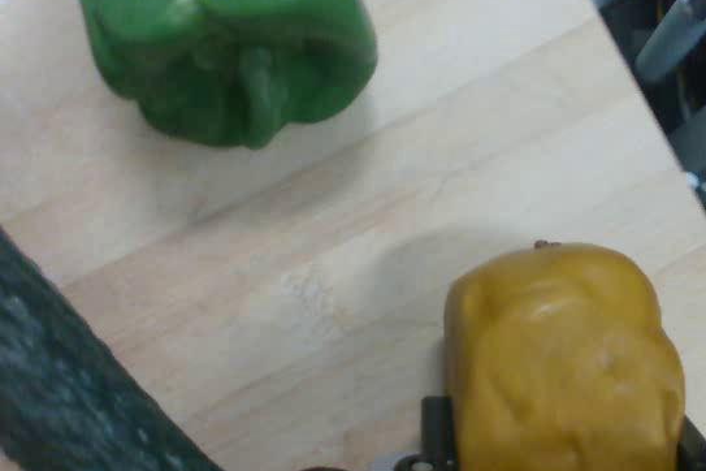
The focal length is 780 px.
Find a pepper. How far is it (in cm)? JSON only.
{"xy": [228, 55], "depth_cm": 18.7}
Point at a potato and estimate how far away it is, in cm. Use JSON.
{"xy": [566, 388], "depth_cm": 16.1}
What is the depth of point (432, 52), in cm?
23.1
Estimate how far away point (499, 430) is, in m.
0.160
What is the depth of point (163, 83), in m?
0.186
